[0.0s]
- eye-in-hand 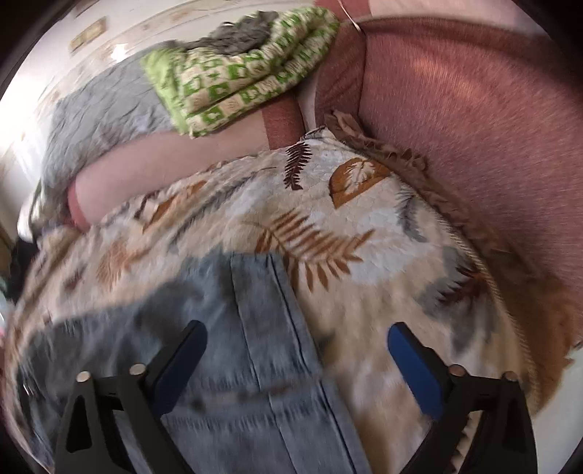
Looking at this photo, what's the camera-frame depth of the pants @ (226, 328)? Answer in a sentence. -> The distance from the camera to the pants @ (226, 328) is 8.2 inches.
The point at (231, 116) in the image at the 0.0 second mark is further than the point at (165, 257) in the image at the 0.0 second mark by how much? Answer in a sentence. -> The camera's distance to the point at (231, 116) in the image at the 0.0 second mark is greater than its distance to the point at (165, 257) in the image at the 0.0 second mark by 3.7 inches.
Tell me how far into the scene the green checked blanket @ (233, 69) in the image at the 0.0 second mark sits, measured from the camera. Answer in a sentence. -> The green checked blanket @ (233, 69) in the image at the 0.0 second mark is at a depth of 12.5 inches.
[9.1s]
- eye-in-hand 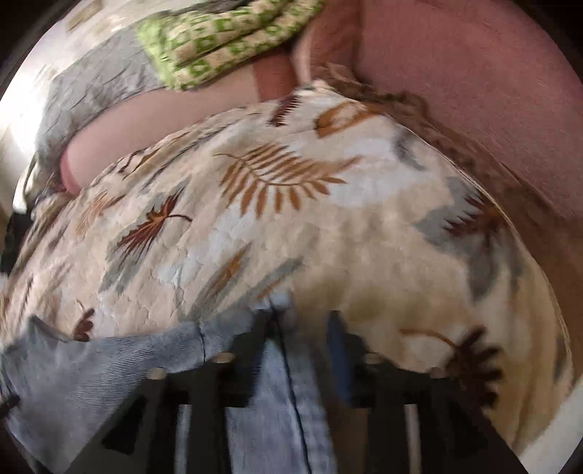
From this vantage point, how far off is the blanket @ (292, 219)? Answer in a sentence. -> In this image, the depth of the blanket @ (292, 219) is roughly 7.3 inches.
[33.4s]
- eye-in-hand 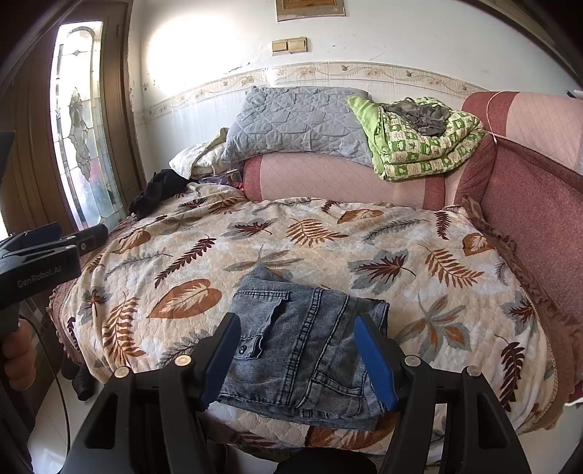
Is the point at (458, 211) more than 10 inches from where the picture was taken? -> Yes
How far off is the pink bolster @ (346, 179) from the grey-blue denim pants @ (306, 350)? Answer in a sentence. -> The real-world distance between the grey-blue denim pants @ (306, 350) and the pink bolster @ (346, 179) is approximately 25.4 inches.
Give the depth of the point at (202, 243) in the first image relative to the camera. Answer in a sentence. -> The point at (202, 243) in the first image lies at roughly 12.9 inches from the camera.
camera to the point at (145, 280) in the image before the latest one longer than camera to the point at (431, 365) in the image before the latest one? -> Yes
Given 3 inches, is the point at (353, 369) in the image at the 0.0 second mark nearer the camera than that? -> No
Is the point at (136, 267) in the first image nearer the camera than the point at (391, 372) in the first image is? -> No
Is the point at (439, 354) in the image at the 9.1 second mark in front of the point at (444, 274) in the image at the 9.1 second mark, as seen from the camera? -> Yes
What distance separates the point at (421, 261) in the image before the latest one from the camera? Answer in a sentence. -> The distance between the camera and the point at (421, 261) in the image before the latest one comes out to 5.6 inches.
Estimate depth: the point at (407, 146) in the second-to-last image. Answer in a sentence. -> The point at (407, 146) in the second-to-last image is at a depth of 9.2 inches.
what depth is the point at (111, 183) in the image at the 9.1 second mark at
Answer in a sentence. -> The point at (111, 183) in the image at the 9.1 second mark lies at roughly 13.3 inches from the camera.
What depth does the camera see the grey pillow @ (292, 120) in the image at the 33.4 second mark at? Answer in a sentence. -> The distance between the lens and the grey pillow @ (292, 120) in the image at the 33.4 second mark is 28.0 inches.
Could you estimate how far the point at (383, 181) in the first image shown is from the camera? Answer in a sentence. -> The estimated depth of the point at (383, 181) in the first image shown from the camera is 14.0 inches.
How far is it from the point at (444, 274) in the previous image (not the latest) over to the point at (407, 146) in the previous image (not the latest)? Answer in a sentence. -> From the point at (444, 274) in the previous image (not the latest) to the point at (407, 146) in the previous image (not the latest) it is 7.4 inches.
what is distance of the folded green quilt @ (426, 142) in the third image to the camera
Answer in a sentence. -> Measured from the camera, the folded green quilt @ (426, 142) in the third image is 21.5 inches away.
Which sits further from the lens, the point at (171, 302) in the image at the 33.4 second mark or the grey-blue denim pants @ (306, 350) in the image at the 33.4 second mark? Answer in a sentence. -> For the grey-blue denim pants @ (306, 350) in the image at the 33.4 second mark versus the point at (171, 302) in the image at the 33.4 second mark, the deeper object is the point at (171, 302) in the image at the 33.4 second mark.
